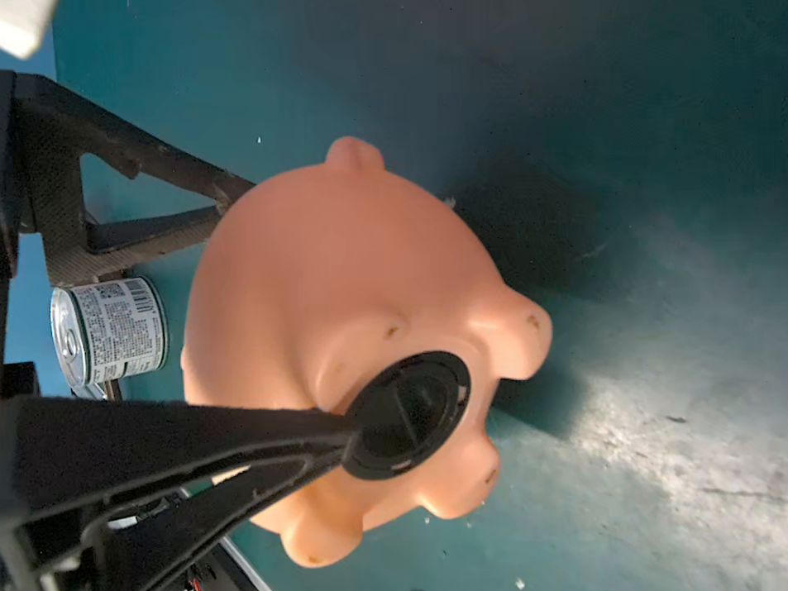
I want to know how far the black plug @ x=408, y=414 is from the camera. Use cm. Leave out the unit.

15.3

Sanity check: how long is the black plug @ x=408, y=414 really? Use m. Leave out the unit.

0.042

